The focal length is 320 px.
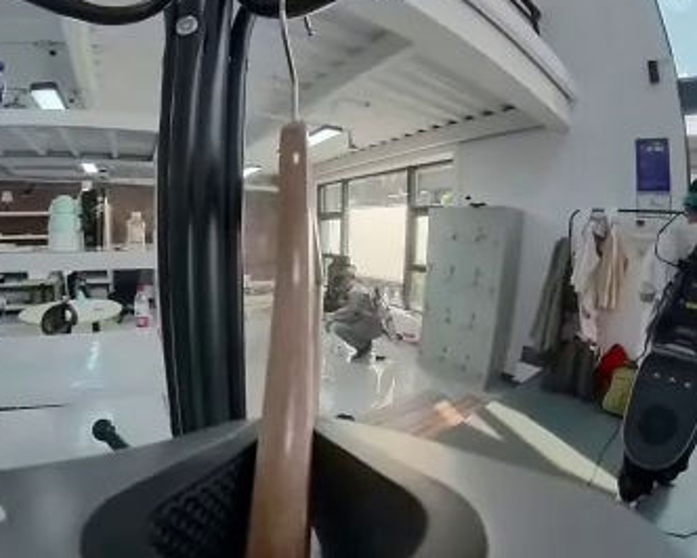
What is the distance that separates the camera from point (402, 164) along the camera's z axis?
4.161m

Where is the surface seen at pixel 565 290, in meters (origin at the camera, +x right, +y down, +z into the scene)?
(1.897, 0.111, 2.553)

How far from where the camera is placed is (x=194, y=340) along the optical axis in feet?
0.533

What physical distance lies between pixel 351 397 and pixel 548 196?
2641 mm

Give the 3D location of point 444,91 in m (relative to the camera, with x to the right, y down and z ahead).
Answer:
(0.917, -1.707, 2.638)

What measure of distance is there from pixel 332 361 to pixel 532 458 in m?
2.309

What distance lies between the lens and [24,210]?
3.226 meters

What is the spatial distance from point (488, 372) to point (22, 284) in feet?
21.496

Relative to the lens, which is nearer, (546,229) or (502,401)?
(502,401)

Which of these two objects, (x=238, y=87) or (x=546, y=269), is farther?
(x=546, y=269)

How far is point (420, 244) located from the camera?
4211 mm

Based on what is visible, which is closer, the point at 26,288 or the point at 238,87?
the point at 238,87

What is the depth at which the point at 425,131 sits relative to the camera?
3653mm

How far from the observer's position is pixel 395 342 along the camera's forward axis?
4227 millimetres

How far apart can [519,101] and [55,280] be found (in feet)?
21.566

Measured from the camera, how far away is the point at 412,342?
4174 mm

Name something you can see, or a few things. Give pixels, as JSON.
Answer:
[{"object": "wooden clothes hanger", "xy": [280, 428]}]

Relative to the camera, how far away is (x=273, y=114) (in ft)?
9.847
